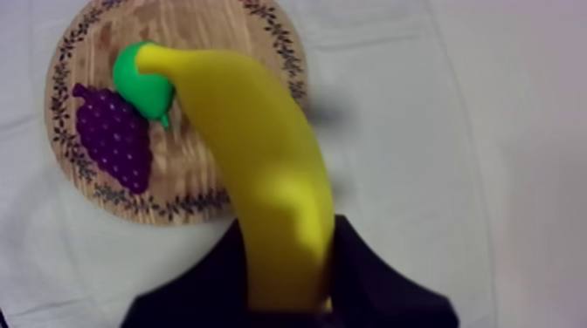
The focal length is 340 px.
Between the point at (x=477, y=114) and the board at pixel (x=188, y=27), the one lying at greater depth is the point at (x=477, y=114).
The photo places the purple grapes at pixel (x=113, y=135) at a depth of 0.288 metres.
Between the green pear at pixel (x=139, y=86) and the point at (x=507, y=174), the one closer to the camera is the green pear at pixel (x=139, y=86).
